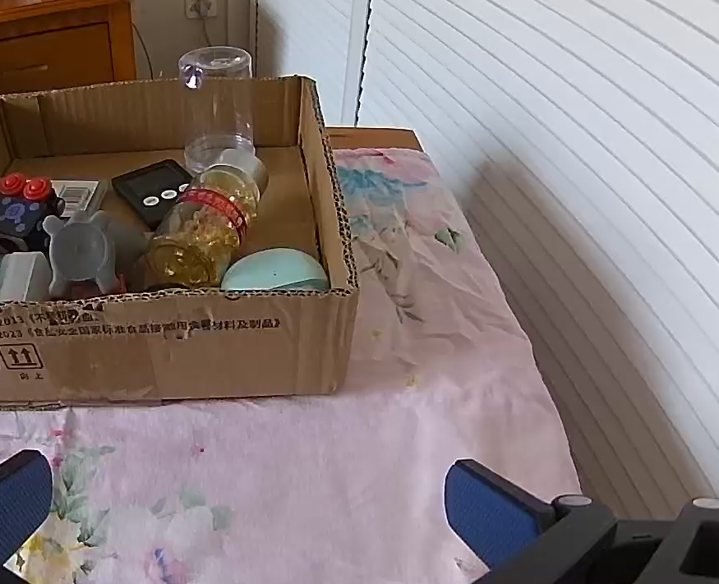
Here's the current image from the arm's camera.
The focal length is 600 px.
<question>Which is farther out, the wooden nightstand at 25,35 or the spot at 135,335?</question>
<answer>The wooden nightstand at 25,35.</answer>
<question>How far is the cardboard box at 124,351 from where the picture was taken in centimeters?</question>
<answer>27.1 cm.</answer>
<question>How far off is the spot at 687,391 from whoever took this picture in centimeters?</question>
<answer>40.0 cm.</answer>
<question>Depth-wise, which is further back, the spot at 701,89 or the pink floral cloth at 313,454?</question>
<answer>The spot at 701,89.</answer>
